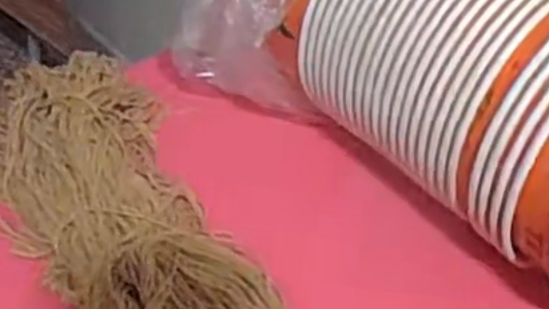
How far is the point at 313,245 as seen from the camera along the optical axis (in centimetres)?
52.3

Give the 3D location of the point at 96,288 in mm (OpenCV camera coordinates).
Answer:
(-95, 71, 446)

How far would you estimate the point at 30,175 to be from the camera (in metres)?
0.507

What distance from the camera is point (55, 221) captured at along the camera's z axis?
0.483m

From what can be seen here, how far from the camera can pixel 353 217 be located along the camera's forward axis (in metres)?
0.538

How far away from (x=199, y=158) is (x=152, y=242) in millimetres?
121

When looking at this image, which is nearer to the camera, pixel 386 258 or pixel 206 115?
pixel 386 258

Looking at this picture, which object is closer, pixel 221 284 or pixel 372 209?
pixel 221 284

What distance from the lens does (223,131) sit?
59.3 centimetres

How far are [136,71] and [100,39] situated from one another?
1.048 metres

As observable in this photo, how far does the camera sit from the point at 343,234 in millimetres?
529

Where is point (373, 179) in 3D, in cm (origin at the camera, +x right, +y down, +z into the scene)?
(6.8, 1.7, 56.1)

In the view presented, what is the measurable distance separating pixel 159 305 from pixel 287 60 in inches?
8.08

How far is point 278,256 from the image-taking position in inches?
20.35

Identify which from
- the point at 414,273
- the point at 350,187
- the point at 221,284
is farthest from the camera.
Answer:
the point at 350,187

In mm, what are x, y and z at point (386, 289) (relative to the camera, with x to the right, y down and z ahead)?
(67, 81, 495)

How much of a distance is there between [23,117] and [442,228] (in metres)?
0.284

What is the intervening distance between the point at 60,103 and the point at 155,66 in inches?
5.22

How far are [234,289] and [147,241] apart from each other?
0.057 meters

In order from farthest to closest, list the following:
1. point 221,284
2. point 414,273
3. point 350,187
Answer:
point 350,187 > point 414,273 > point 221,284

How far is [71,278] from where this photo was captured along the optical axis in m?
0.461

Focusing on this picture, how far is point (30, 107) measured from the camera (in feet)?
1.807
